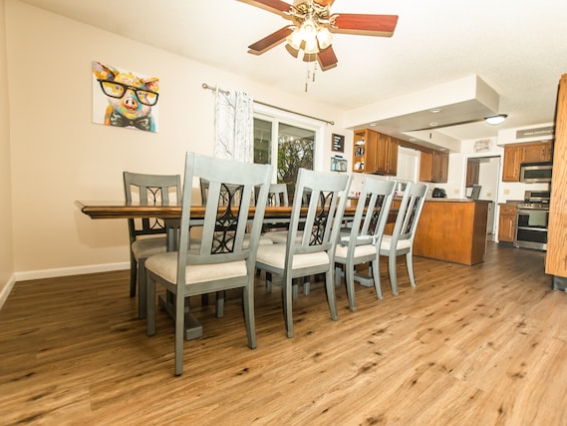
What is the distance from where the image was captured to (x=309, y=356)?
4.86ft

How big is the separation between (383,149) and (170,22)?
4.00 metres

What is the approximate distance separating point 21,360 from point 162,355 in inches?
25.4

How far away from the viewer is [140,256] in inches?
73.8

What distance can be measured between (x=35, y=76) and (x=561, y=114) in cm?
485

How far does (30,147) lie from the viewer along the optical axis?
8.62 feet

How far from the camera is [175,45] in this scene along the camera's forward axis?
313 cm

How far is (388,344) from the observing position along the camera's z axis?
1.61 m

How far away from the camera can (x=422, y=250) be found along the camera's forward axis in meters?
4.07

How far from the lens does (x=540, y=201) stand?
504 centimetres

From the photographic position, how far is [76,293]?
235 cm

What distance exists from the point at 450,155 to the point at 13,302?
820cm

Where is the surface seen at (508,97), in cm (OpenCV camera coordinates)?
(334, -171, 402)

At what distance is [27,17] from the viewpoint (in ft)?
8.47

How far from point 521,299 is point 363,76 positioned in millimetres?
3037

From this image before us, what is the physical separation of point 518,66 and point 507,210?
362 centimetres

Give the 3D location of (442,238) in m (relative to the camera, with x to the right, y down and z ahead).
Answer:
(2.23, 0.36, 3.83)

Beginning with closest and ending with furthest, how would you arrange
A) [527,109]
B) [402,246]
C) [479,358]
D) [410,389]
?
[410,389], [479,358], [402,246], [527,109]

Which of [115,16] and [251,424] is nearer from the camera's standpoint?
[251,424]

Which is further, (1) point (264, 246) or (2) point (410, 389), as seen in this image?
(1) point (264, 246)

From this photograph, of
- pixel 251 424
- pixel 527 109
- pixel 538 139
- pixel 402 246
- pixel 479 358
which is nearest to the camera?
pixel 251 424

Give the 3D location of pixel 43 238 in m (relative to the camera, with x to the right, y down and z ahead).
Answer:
(-2.22, 0.24, 2.73)

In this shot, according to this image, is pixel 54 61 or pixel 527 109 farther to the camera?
pixel 527 109
